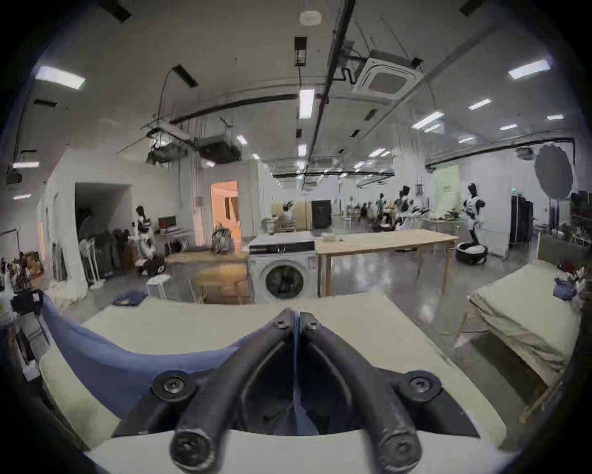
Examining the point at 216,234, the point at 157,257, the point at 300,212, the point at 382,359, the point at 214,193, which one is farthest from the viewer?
the point at 300,212

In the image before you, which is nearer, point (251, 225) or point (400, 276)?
point (400, 276)

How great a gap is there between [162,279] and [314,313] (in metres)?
1.966

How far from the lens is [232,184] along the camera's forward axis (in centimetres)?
631.6

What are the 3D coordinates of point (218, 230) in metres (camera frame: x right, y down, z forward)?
(-0.830, -0.069, 1.752)

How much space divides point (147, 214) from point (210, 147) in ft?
9.483

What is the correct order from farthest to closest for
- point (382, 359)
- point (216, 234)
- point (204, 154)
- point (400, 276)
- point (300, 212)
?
point (300, 212) → point (204, 154) → point (400, 276) → point (216, 234) → point (382, 359)

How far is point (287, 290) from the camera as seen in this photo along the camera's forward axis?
1605mm

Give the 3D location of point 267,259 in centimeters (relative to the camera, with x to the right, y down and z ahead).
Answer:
(-24.7, 19.2, 151.4)

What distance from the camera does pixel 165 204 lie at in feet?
16.203

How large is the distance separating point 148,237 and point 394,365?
4585mm

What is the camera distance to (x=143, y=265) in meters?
2.811

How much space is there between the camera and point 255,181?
623.5cm

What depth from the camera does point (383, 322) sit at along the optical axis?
28.97 inches

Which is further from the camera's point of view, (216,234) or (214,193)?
(214,193)

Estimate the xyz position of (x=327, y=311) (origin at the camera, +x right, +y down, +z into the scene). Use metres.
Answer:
(0.174, 0.411, 0.909)

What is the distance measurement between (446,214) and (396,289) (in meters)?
3.150

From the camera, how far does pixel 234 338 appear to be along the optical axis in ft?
2.343

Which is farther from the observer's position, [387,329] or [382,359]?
[387,329]

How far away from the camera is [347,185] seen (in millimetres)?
7142

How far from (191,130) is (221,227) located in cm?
565.9

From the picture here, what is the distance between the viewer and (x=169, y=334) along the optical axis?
67.5cm

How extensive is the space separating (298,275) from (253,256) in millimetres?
441
